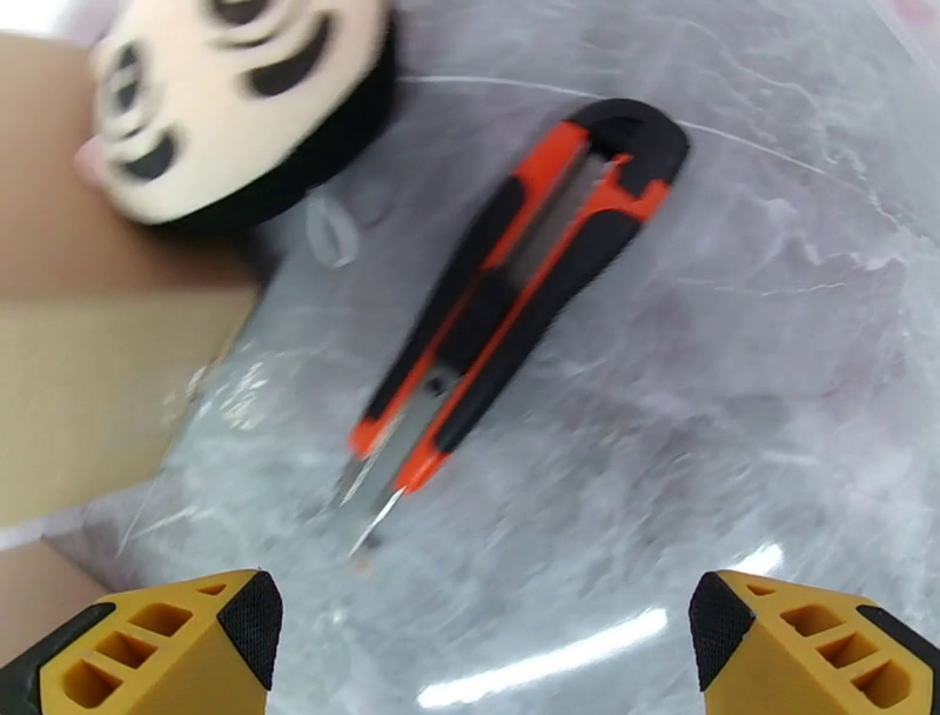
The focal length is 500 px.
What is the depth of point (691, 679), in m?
0.138
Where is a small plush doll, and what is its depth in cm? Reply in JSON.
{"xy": [233, 105], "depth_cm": 9.6}
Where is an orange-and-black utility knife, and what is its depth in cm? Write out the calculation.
Position in the image: (582, 194)
Edges: (440, 277), (529, 352)
Apparent size = √((529 - 440)² + (352 - 277)²) = 116 px
Physical size ≈ 3.4 cm
Distance = focal length × physical size / apparent size = 500 × 3.4 / 116 = 14.7 cm
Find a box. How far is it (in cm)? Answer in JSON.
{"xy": [119, 314], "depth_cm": 11.1}
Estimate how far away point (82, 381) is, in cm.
11.4
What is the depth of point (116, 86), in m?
0.086
